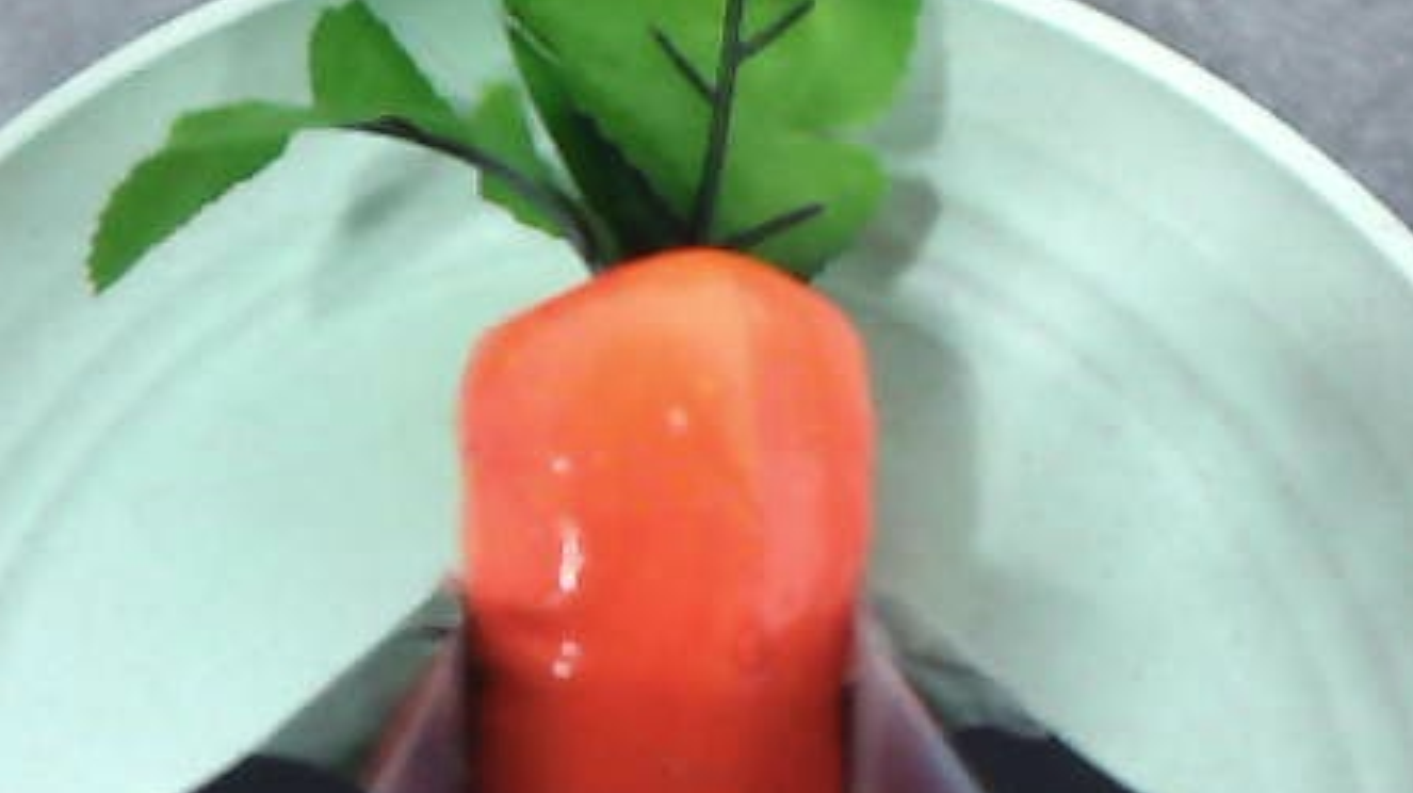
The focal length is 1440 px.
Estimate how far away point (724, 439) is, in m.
0.120
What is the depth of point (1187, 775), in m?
0.143
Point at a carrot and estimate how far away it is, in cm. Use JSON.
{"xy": [669, 420], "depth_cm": 12.0}
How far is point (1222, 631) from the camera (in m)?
0.147
